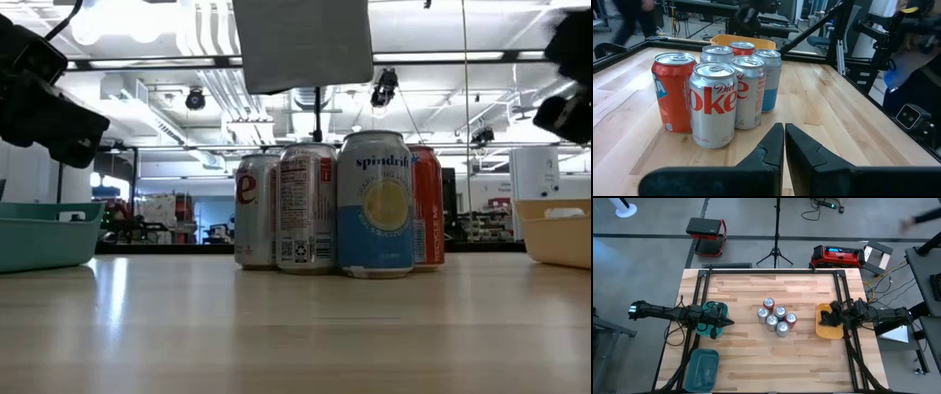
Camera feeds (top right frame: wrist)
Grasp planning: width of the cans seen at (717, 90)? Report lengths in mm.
approximately 61 millimeters
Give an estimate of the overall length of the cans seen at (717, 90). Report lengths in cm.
approximately 12.4 centimeters
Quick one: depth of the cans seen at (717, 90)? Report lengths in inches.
approximately 8.5 inches
